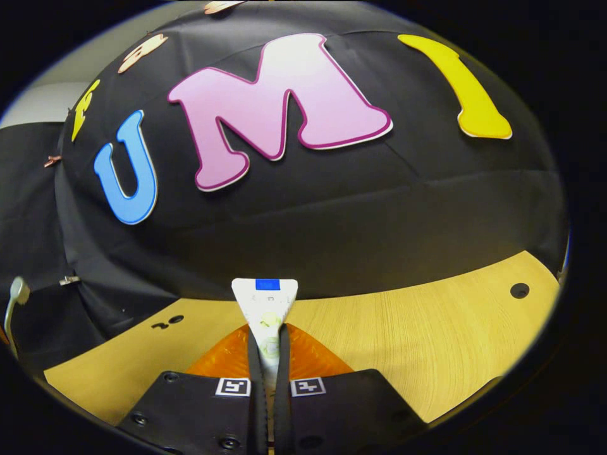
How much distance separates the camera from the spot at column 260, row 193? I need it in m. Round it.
0.34

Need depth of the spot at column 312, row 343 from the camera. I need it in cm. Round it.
11

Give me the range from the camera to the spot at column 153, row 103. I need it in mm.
281

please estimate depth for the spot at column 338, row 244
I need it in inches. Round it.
14

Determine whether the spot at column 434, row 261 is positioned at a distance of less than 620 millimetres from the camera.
yes

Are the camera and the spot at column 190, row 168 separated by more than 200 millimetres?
yes

